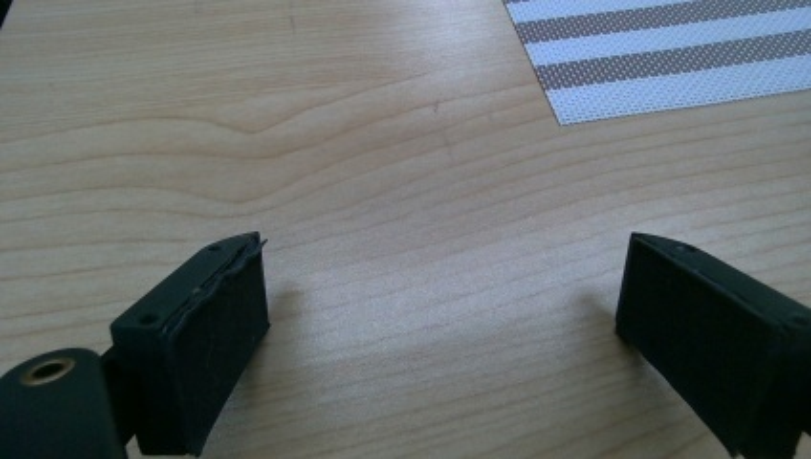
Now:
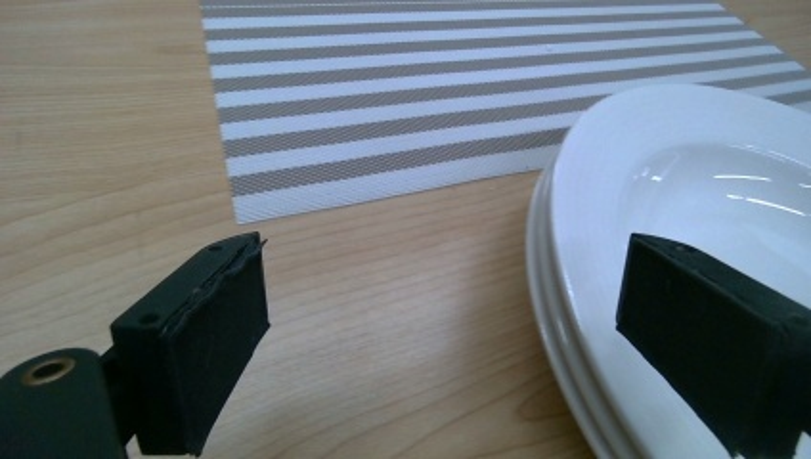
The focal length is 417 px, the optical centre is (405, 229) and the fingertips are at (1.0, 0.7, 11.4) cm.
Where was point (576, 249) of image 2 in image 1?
out of view
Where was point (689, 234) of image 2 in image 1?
out of view
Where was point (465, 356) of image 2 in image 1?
out of view
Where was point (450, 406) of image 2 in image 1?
out of view
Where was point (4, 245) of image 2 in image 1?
[303, 137]
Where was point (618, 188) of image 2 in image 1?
out of view
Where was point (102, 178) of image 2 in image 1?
[387, 65]
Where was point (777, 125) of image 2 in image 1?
out of view
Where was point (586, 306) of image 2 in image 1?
out of view
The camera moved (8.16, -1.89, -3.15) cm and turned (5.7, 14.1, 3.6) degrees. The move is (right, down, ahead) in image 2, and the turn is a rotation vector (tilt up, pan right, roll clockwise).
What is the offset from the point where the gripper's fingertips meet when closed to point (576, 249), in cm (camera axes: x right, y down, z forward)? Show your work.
In image 1: out of view, so can't triangulate
Estimated depth ≈ 12.9 cm
Right of the camera = (x − centre x) × depth / focal length = (576 − 405) × 12.9 / 417 = 5.3 cm
Down from the camera = (y − centre y) × depth / focal length = (249 − 229) × 12.9 / 417 = 0.6 cm
Offset = (right, down, depth) − fingertips = (5.3, 0.6, 12.9) − (1.0, 0.7, 11.4) = (4.3, -0.1, 1.5) cm
Would the fingertips close on that exact spot? no
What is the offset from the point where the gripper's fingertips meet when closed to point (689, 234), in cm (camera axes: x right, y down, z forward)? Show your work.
In image 1: out of view, so can't triangulate
Estimated depth ≈ 17.8 cm
Right of the camera ≈ 12.3 cm
Down from the camera ≈ 0.2 cm
Offset = (right, down, depth) − fingertips = (12.3, 0.2, 17.8) − (1.0, 0.7, 11.4) = (11.3, -0.5, 6.4) cm
Would the fingertips close on that exact spot? no
